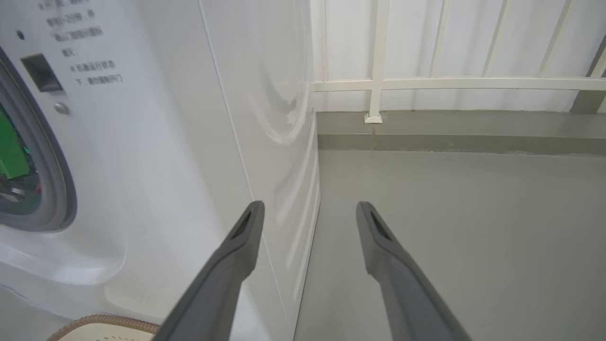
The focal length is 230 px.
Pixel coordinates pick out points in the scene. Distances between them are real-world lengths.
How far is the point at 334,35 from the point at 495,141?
31.89 inches

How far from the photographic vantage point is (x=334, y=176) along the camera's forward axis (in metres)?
0.882

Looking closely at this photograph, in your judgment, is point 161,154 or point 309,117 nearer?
point 161,154

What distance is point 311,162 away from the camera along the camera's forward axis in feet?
1.826

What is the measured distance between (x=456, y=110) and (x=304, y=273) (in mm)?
1116

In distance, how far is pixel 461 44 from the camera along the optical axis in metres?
0.914

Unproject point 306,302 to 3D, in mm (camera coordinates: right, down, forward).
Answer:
(8, 243, 503)

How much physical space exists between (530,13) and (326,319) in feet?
4.111

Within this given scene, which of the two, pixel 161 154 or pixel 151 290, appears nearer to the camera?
pixel 161 154

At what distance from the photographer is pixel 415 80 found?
0.984 metres

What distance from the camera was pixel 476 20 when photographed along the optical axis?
0.856m

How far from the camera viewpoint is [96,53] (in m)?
0.104

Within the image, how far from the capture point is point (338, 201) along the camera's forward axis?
0.768 meters

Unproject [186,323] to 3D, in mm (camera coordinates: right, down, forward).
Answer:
(-29, 33, 57)

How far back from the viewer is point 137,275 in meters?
0.245

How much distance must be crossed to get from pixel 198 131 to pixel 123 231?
128 mm

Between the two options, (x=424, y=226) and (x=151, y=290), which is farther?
(x=424, y=226)

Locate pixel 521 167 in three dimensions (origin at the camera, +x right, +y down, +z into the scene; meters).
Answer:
(0.819, -0.086, 0.837)

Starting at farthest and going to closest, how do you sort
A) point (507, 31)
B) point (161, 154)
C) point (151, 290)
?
point (507, 31)
point (151, 290)
point (161, 154)

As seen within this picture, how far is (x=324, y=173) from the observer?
90.3 cm

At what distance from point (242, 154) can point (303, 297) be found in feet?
1.376

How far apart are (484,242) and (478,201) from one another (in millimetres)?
183

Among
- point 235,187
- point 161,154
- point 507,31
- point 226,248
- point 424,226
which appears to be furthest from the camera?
point 507,31
